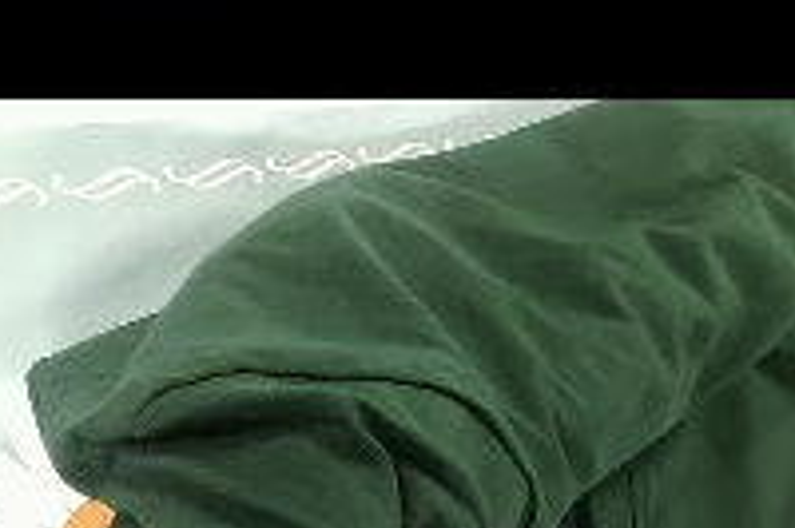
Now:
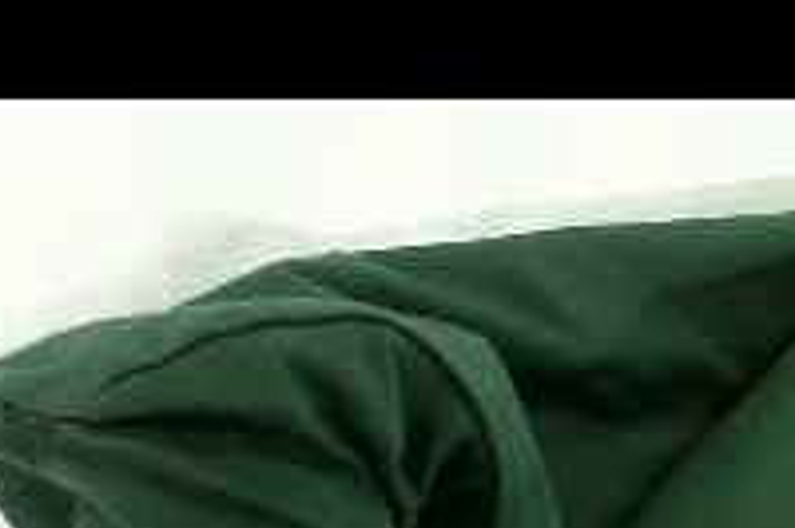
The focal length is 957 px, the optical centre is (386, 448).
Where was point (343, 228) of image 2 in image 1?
out of view
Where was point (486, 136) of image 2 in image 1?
out of view
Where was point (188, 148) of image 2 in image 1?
out of view
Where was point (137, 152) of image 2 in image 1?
out of view
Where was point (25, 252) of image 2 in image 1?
out of view
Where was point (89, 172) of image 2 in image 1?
out of view
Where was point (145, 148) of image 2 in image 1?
out of view
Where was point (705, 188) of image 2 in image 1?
out of view
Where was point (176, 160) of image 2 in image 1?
out of view
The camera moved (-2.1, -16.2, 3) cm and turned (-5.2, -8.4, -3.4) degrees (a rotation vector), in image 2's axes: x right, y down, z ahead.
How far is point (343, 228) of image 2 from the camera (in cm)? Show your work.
Same point in image 1: out of view, so can't triangulate
Depth ~ 25.3 cm
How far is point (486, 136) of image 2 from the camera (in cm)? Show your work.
Same point in image 1: out of view, so can't triangulate
Depth ~ 26.2 cm
